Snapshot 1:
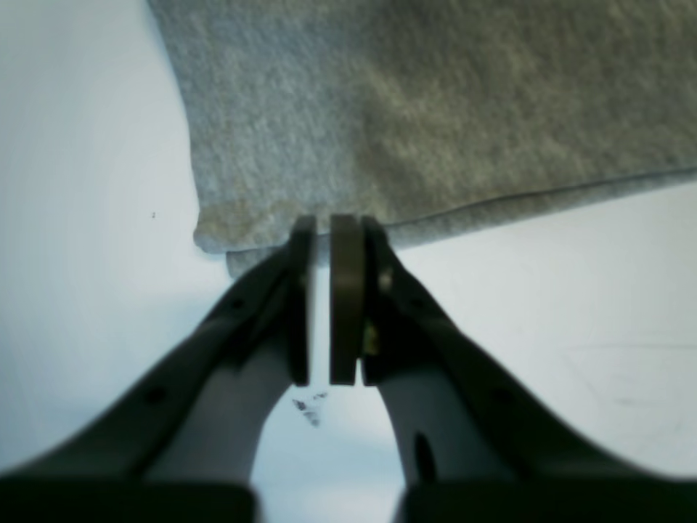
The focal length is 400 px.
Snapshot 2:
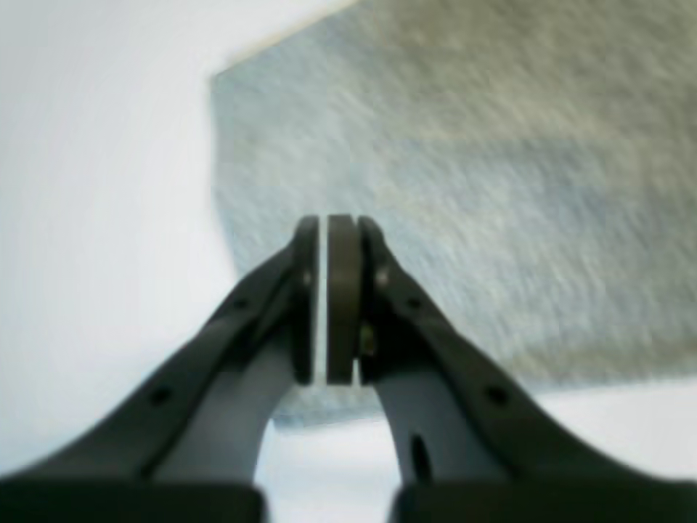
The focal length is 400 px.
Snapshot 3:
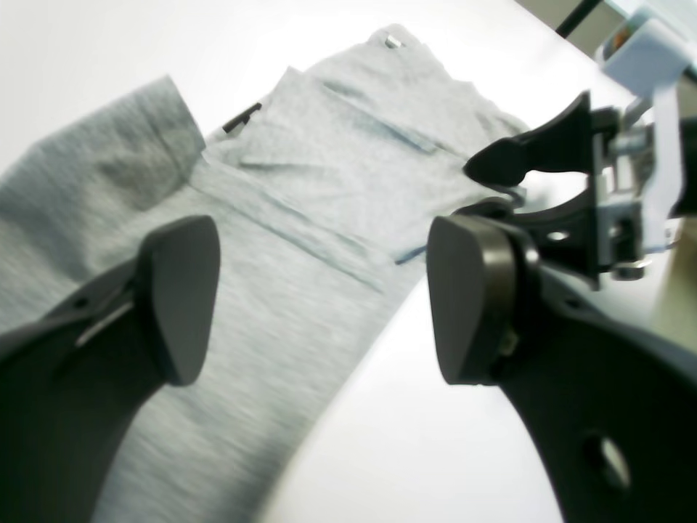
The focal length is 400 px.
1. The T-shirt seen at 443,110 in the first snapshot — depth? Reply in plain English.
The distance from the camera to the T-shirt seen at 443,110 in the first snapshot is 12.6 centimetres.
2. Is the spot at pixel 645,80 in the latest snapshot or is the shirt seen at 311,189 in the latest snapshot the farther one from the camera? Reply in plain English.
Ranking the spot at pixel 645,80 in the latest snapshot and the shirt seen at 311,189 in the latest snapshot by depth, the farther comes out as the shirt seen at 311,189 in the latest snapshot.
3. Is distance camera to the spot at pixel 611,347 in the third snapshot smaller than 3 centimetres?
no
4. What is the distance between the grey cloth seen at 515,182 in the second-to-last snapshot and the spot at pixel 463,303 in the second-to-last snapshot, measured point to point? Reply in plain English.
The vector from the grey cloth seen at 515,182 in the second-to-last snapshot to the spot at pixel 463,303 in the second-to-last snapshot has a length of 5.5 centimetres.
